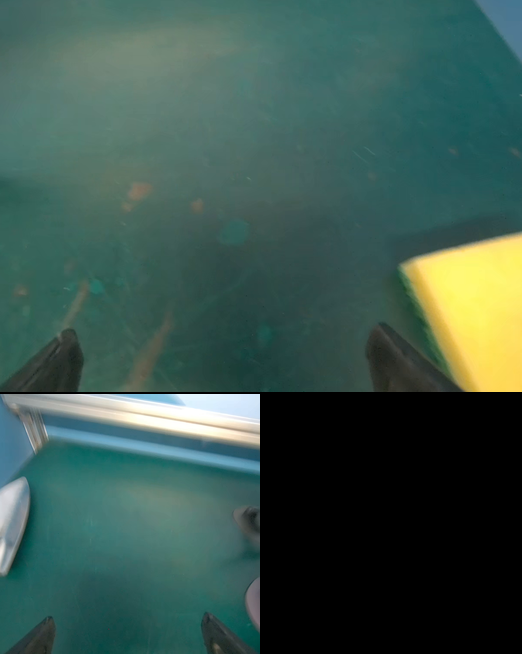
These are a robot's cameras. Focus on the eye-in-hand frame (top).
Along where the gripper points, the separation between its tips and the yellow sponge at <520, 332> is 0.024 meters.
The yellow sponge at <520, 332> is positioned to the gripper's right.
